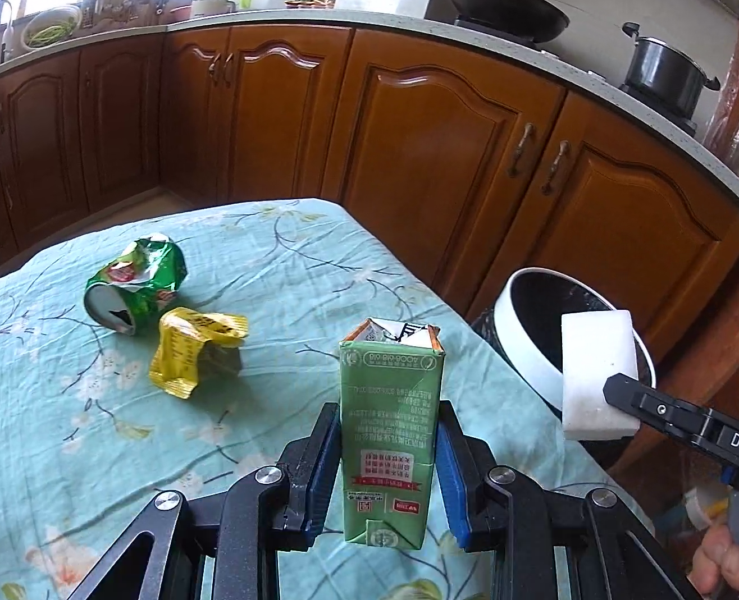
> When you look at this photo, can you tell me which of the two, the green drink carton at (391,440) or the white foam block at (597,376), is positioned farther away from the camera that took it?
The white foam block.
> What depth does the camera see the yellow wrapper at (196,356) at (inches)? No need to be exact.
7 inches.
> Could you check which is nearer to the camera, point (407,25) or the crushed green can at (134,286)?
The crushed green can at (134,286).
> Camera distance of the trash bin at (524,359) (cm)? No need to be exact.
26 centimeters.
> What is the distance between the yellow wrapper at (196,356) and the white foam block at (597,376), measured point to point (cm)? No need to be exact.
25 centimeters.
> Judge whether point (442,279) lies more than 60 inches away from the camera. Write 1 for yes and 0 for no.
0
